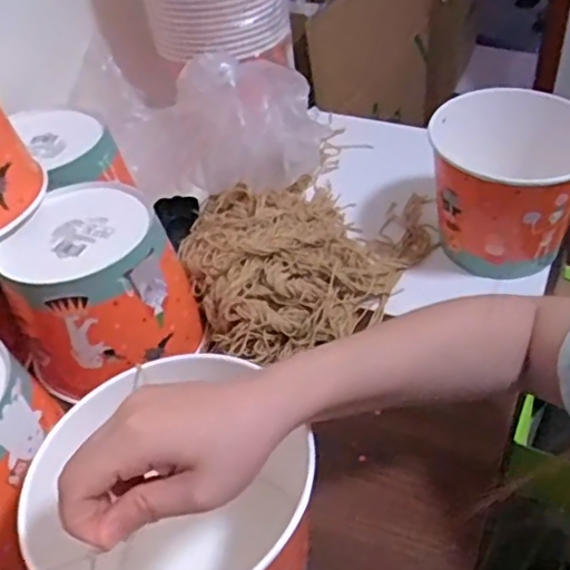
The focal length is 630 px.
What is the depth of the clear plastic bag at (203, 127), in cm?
69.6
